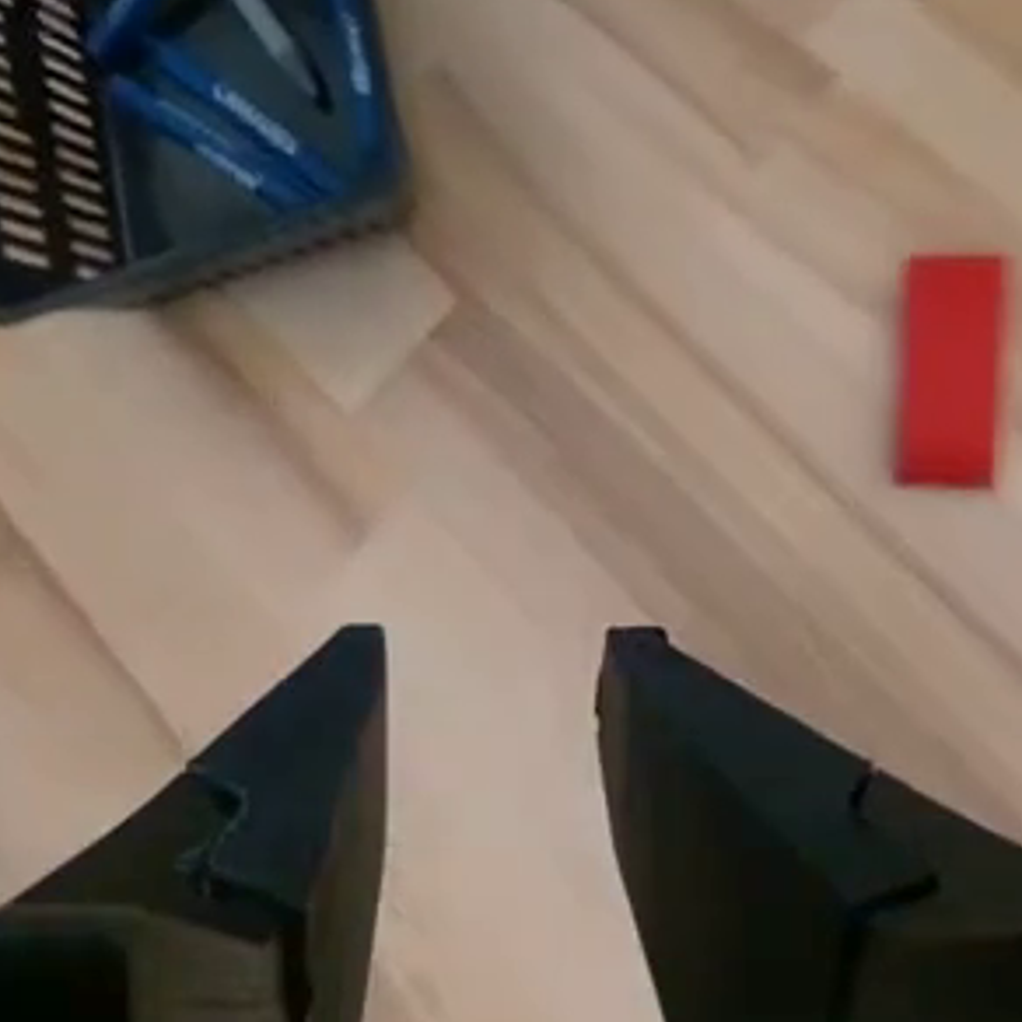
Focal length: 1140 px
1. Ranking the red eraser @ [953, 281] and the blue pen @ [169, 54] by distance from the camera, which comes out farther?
The blue pen.
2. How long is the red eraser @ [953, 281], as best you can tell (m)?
Approx. 0.049 m.
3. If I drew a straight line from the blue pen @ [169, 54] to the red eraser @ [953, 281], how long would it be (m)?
Approx. 0.211 m.
